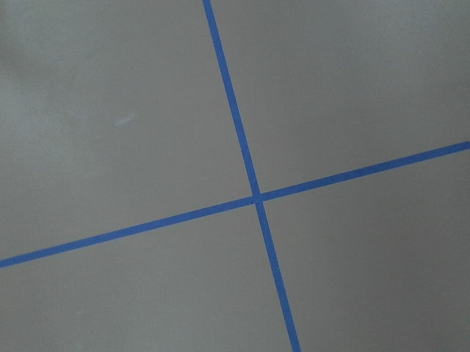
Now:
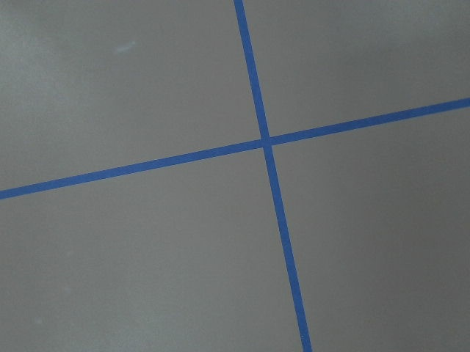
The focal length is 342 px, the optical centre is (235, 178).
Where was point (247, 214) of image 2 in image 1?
[244, 267]
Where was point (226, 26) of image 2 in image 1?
[215, 96]
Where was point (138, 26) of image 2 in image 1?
[136, 99]
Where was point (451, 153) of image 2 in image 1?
[431, 200]
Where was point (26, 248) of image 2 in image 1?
[41, 308]
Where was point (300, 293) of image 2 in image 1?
[298, 341]
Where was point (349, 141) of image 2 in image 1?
[335, 194]
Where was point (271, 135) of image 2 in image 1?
[261, 191]
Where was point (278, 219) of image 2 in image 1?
[273, 270]
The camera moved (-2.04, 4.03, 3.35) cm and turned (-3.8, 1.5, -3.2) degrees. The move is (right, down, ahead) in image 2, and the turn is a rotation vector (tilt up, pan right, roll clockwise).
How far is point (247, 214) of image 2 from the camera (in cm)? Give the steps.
In image 1: (244, 267)
Lens distortion: small
Without the rotation = (244, 267) rotated by (3.8, -1.5, 3.2) degrees = (231, 243)
Parallax in y = 243 - 214 = 29 px
Pixels from centre = 243 - 178 = 65 px
Depth = (focal length · move down - pixels from centre · move ahead) / parallax = (342 · 4.03 - 65 · 3.35) / 29 = (1378.26 - 217.75) / 29 = 1160.51 / 29 = 40.0 cm
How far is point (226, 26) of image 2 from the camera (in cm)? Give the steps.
In image 1: (215, 96)
Lens distortion: small
Without the rotation = (215, 96) rotated by (3.8, -1.5, 3.2) degrees = (211, 70)
Parallax in y = 70 - 26 = 44 px
Pixels from centre = 70 - 178 = -108 px
Depth = (focal length · move down - pixels from centre · move ahead) / parallax = (342 · 4.03 - (-108) · 3.35) / 44 = (1378.26 - (-361.8)) / 44 = 1740.06 / 44 = 39.5 cm
